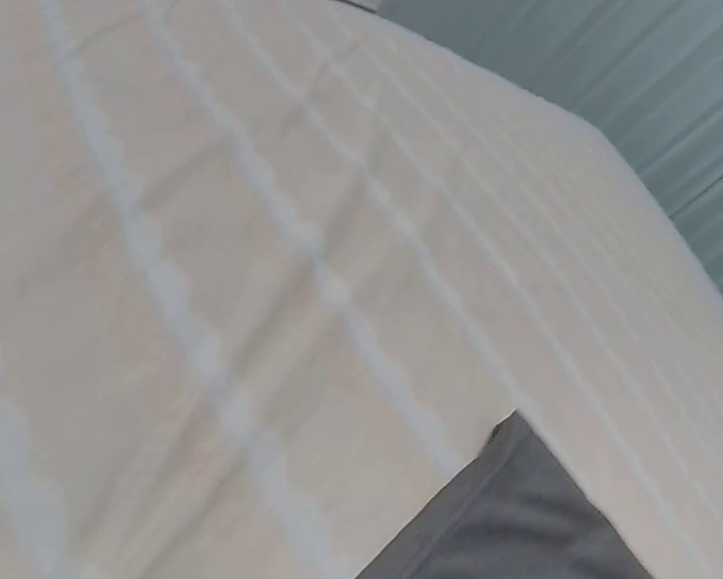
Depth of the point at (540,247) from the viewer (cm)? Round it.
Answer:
Approx. 38 centimeters.
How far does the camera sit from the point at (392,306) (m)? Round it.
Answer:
Approx. 0.24 meters.
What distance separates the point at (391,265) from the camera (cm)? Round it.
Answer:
Approx. 26 centimeters.
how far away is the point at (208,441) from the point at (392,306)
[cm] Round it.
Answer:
Approx. 12 centimeters.
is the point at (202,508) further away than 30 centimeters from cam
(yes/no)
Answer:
No.
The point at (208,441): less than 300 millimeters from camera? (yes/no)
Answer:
Yes.
